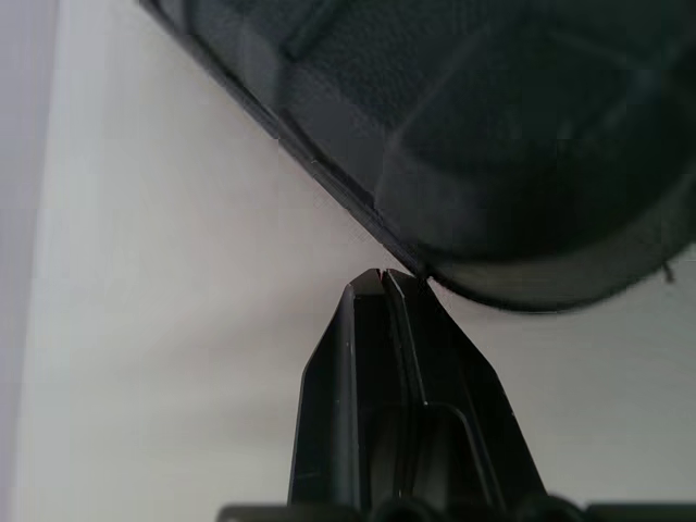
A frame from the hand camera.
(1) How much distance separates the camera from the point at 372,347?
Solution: 0.067m
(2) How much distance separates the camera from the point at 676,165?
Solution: 0.083m
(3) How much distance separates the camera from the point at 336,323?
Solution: 0.078m
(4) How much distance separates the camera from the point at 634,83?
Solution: 0.084m
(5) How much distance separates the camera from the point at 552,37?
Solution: 0.089m
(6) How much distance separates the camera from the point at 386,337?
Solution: 0.070m
